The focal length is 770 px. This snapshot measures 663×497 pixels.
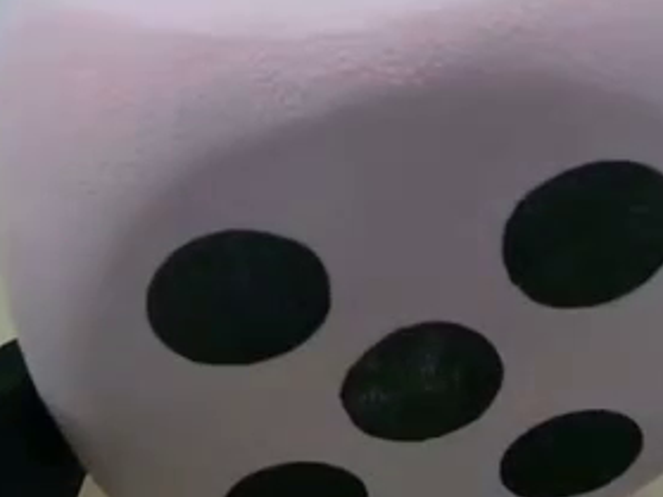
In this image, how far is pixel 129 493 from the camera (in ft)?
0.27

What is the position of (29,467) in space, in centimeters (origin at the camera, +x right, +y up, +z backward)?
(-3.3, -2.4, -8.5)

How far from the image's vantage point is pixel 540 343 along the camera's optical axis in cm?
7.2

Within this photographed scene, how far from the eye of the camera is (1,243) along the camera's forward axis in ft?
0.23

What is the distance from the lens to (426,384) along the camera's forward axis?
0.07 m

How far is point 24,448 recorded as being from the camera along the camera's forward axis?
0.08 meters

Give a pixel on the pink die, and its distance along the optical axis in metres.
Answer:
(395, 189), 0.061 metres

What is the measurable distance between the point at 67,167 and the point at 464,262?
0.03 metres

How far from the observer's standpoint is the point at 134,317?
0.07m

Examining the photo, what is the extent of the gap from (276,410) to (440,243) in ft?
0.07

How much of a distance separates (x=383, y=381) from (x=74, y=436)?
32 mm

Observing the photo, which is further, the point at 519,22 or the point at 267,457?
the point at 267,457

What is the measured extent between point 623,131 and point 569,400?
0.03 m

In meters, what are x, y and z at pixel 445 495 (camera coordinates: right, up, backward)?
(0.012, -0.026, -0.083)

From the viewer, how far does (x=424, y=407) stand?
0.07 metres

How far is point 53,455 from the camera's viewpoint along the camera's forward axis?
90mm
